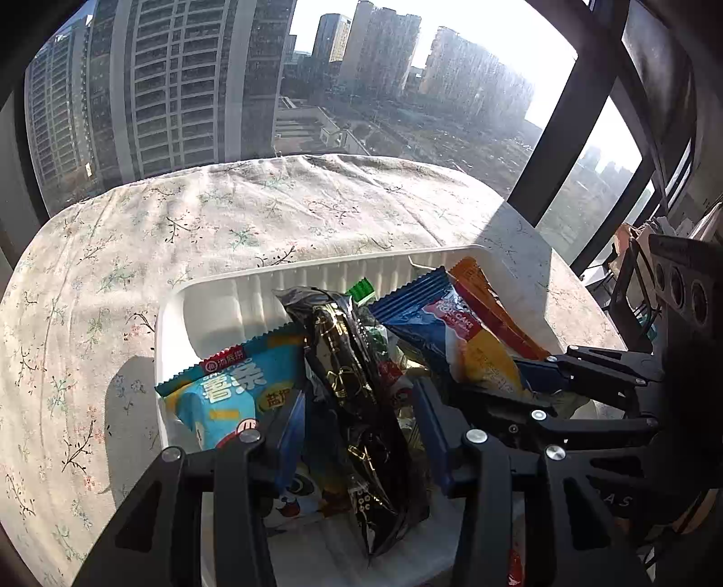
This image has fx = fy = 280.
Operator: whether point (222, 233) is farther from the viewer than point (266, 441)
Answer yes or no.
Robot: yes
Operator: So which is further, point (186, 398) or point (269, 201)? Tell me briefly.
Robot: Looks like point (269, 201).
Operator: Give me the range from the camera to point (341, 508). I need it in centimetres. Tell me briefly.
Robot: The depth is 9 centimetres.
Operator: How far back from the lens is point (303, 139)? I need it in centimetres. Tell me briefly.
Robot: 36 centimetres or so.
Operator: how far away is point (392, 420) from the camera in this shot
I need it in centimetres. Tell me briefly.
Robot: That's 10 centimetres.
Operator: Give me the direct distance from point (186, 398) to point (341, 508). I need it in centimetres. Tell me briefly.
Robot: About 7 centimetres, straight-line.
